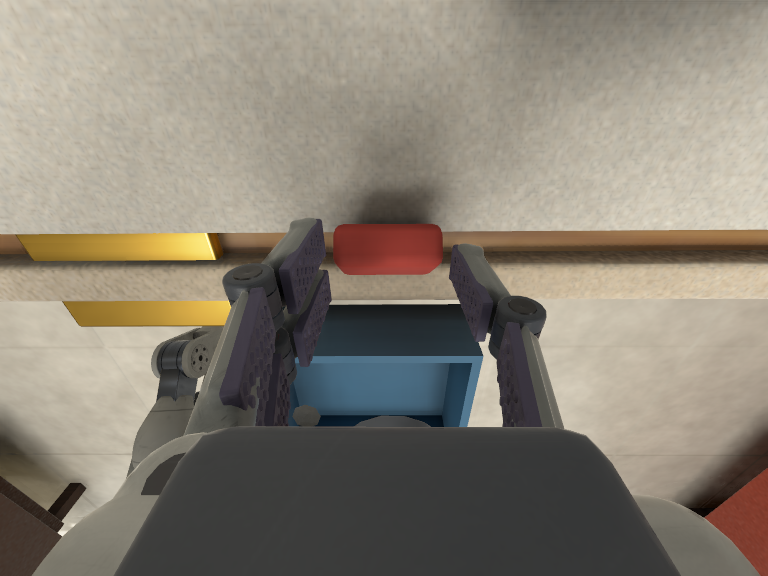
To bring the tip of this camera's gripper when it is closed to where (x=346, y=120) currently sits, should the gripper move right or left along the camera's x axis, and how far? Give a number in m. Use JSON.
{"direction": "left", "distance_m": 0.022}

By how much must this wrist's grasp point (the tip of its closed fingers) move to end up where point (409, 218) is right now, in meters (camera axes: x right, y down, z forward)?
(0.014, -0.040, 0.056)

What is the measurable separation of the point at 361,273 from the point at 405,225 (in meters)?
0.04

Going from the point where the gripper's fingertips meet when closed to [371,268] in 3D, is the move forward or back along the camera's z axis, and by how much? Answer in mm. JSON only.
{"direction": "forward", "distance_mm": 30}

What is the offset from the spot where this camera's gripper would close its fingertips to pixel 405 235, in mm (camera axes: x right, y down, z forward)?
(9, -23, 24)

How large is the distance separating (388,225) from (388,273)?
34 mm

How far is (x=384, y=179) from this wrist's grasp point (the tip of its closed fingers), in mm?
74

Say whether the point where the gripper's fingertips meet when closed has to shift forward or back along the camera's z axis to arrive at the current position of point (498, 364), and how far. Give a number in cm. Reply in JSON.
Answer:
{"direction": "back", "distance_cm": 3.8}

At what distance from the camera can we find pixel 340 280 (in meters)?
0.20

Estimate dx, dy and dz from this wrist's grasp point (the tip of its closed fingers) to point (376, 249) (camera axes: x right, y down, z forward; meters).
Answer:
(-0.006, -0.016, 0.024)

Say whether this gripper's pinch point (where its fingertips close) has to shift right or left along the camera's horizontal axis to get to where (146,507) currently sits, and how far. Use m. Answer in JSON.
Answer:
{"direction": "left", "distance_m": 0.032}

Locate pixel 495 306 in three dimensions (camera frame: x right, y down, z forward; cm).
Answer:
(4.0, 0.7, 10.8)

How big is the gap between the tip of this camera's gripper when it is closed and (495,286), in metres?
0.04

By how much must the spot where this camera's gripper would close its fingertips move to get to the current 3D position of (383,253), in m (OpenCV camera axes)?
(-0.002, -0.014, 0.023)

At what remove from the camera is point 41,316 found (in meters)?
1.16

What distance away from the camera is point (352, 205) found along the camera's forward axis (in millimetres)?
185

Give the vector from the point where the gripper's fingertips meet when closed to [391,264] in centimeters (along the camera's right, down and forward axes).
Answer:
(0.2, -0.8, 2.6)

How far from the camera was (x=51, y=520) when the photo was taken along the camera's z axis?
167.3 cm

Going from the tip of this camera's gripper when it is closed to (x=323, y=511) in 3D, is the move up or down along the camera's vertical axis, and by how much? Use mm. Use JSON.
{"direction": "down", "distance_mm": 17}

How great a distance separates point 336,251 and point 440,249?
5.4cm
